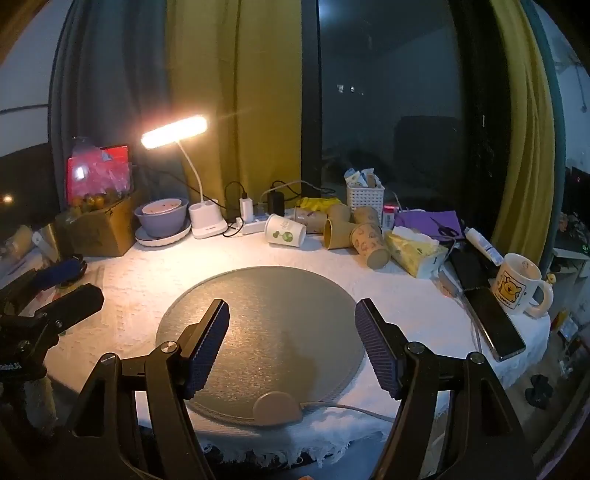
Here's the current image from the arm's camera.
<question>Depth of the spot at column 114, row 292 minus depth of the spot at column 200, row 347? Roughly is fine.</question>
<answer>283 mm</answer>
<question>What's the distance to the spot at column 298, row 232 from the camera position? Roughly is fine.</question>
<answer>511 mm</answer>
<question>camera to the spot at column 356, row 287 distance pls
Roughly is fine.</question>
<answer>394 mm</answer>
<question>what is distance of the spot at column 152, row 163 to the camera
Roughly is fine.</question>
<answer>583 mm</answer>
